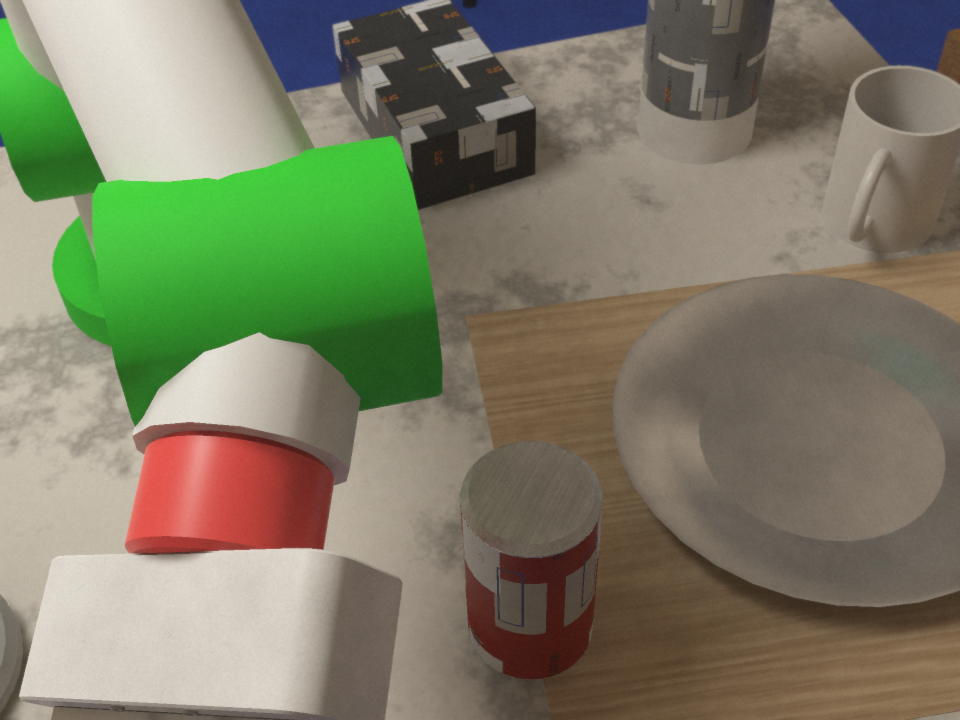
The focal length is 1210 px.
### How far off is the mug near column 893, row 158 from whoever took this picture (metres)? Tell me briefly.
Close to 0.780 metres.

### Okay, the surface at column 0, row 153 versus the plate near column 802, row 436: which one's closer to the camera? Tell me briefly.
the plate near column 802, row 436

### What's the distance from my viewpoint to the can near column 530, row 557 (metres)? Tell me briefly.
I'd estimate 0.537 metres.

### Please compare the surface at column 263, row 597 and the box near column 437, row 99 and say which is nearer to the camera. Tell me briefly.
Going with the surface at column 263, row 597.

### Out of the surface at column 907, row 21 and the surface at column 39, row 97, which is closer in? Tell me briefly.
That's the surface at column 39, row 97.

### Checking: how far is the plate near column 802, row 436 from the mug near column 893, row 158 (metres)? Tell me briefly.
Approximately 0.199 metres.

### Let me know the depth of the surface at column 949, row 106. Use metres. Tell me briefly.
Depth: 0.810 metres.

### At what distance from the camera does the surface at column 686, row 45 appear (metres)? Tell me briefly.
Estimated at 0.838 metres.

